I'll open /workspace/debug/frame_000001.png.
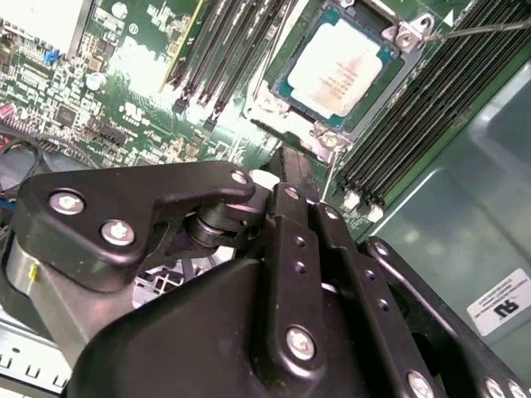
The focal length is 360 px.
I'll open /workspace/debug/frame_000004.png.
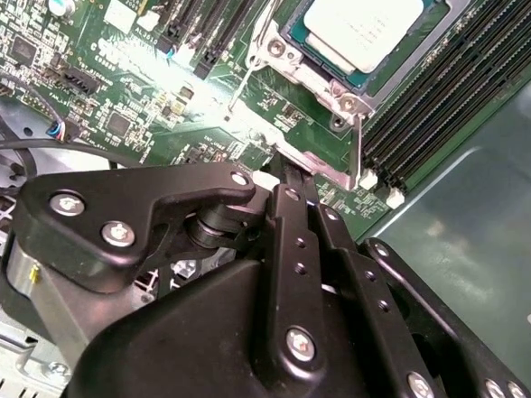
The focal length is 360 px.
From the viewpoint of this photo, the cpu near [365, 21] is 16.5 cm away.
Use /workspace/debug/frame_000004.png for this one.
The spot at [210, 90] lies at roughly 19.2 cm from the camera.
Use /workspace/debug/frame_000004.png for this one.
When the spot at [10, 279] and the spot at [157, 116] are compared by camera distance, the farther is the spot at [157, 116].
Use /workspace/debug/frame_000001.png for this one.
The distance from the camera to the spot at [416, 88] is 21.2 cm.
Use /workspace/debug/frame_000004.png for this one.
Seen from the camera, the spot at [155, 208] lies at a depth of 8.7 cm.
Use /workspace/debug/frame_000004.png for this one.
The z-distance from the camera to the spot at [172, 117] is 20.1 cm.
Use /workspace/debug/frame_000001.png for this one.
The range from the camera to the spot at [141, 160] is 24.8 cm.
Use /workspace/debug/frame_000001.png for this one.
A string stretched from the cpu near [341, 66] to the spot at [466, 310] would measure 14.2 cm.
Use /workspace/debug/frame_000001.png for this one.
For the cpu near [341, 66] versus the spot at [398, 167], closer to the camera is the cpu near [341, 66].
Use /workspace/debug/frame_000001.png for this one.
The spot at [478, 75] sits 20.8 cm from the camera.
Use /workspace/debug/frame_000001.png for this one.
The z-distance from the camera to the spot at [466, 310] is 16.7 cm.
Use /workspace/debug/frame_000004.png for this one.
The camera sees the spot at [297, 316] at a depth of 7.2 cm.
